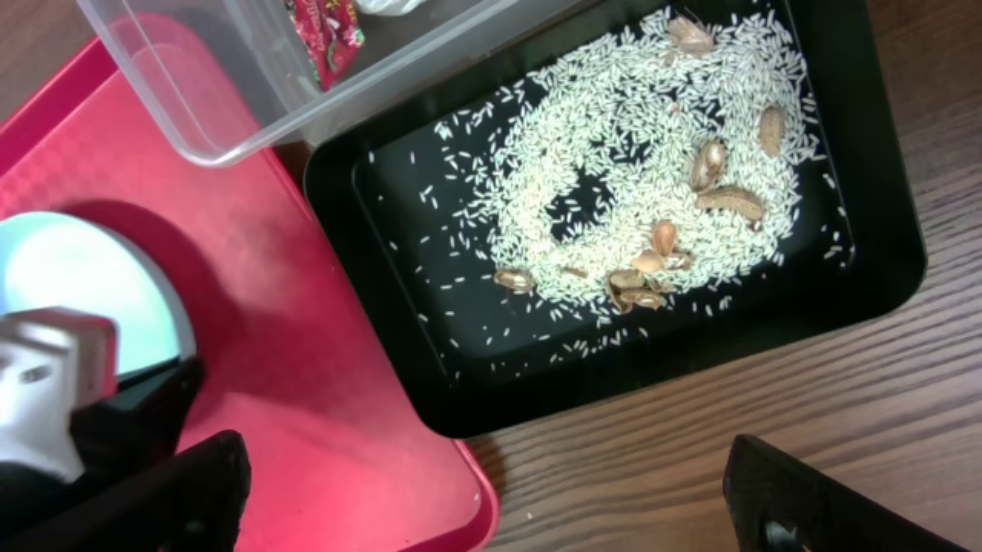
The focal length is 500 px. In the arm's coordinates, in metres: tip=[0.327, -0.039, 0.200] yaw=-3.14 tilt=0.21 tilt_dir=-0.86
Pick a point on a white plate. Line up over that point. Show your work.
White plate: at (72, 267)
Going straight down, the gripper lands at: (537, 243)
Offset right in the image ≈ -0.324 m
Offset up in the image ≈ -0.028 m
Image right, in the arm's axes = (cos(yaw), sin(yaw)) = (cos(-3.14), sin(-3.14)) = (-1.000, -0.002)
Image up, in the arm's axes = (-sin(yaw), cos(yaw)) = (0.002, -1.000)
Move = offset right × image right + offset up × image up = -0.324 × (-1.000, -0.002) + (-0.028) × (0.002, -1.000) = (0.324, 0.029) m
Target = tip + move = (0.327, -0.039) + (0.324, 0.029) = (0.651, -0.010) m
Distance to move = √(0.324² + 0.029²) = 0.325 m
Lined up before moving (within 0.02 m)? 0.325 ≥ 0.02, so no
